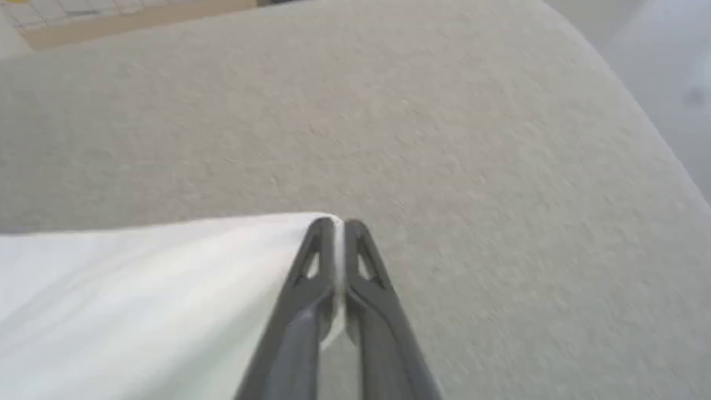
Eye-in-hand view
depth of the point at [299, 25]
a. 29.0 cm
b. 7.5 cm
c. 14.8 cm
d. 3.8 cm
a.
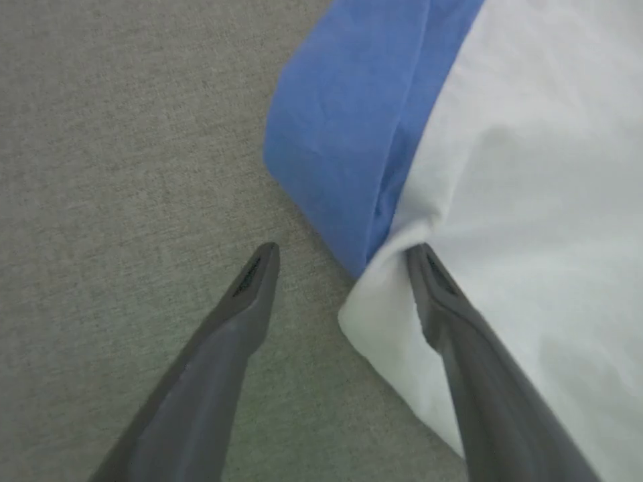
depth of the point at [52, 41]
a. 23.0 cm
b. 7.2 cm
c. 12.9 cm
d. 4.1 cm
c.
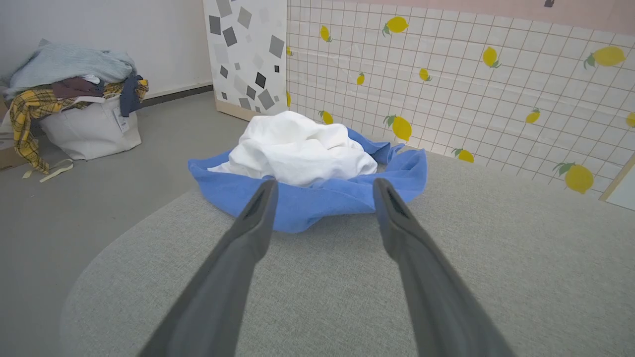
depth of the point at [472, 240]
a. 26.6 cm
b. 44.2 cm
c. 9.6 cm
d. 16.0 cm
a.
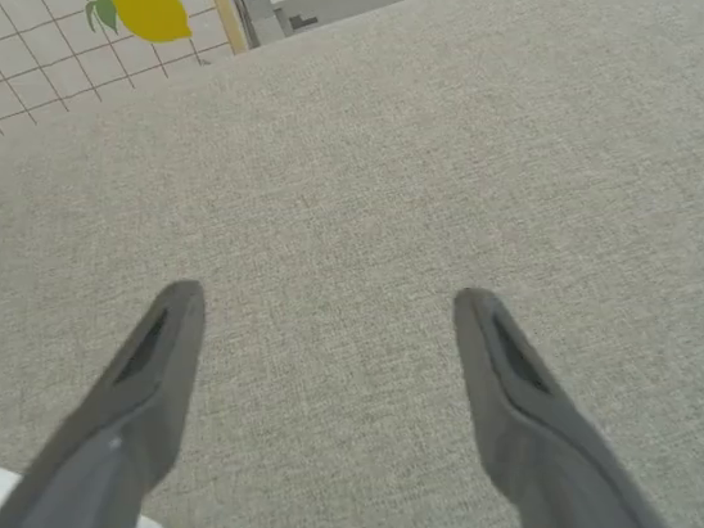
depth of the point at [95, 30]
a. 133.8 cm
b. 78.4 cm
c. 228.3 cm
b.
